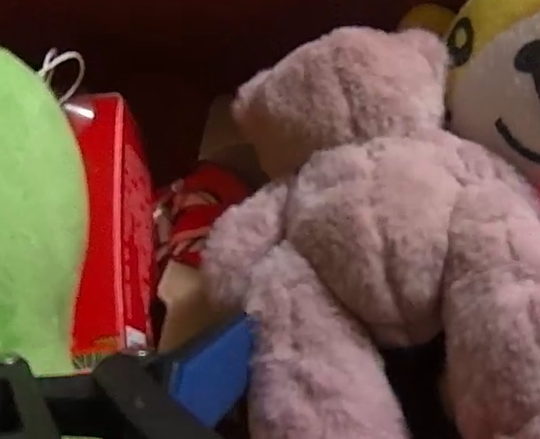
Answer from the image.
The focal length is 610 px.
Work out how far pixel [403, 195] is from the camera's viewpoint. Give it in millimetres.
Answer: 153
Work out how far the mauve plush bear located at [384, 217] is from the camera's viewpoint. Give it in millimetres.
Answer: 150
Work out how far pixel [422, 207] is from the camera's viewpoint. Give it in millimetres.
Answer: 150
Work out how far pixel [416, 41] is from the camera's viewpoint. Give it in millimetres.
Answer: 189
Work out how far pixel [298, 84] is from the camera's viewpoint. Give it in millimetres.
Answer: 184
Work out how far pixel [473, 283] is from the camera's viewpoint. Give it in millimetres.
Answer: 134
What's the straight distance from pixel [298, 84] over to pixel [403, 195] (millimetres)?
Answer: 53
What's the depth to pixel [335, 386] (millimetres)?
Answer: 136
